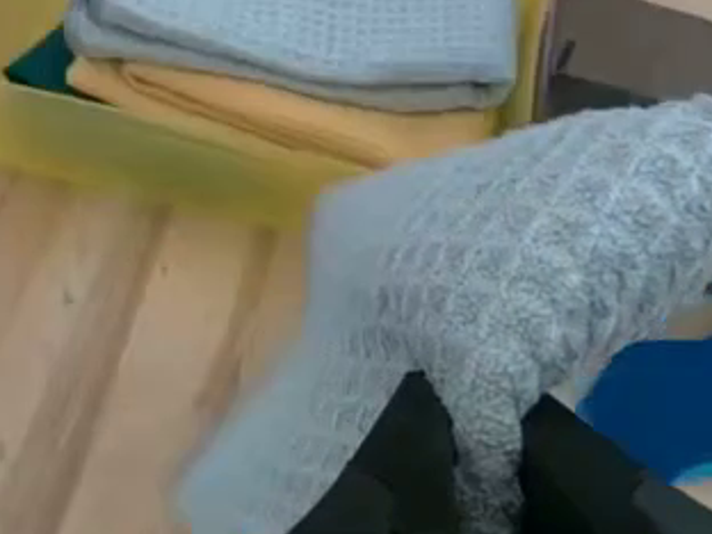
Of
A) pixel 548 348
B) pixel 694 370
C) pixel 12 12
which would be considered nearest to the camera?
pixel 548 348

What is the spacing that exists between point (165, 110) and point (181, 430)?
0.447 ft

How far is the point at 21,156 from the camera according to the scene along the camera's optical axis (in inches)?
13.00

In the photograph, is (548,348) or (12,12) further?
(12,12)

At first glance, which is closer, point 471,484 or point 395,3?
point 471,484

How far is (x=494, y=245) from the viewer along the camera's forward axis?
97 mm

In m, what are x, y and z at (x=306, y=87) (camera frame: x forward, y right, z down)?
(0.327, -0.021, -0.078)

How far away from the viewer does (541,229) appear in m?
0.094

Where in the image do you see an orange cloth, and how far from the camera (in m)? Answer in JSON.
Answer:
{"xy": [288, 112], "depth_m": 0.324}

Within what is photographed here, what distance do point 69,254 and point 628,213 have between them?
0.280 meters

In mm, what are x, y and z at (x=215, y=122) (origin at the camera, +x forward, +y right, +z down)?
(327, -60, -63)

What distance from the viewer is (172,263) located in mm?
328

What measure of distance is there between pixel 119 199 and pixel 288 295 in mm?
88

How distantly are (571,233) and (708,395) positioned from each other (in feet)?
0.852

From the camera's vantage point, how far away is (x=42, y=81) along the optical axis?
0.330 metres

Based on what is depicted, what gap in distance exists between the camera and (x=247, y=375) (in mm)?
306

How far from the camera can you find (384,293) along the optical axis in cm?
11.2

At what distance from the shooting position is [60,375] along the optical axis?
0.978 feet
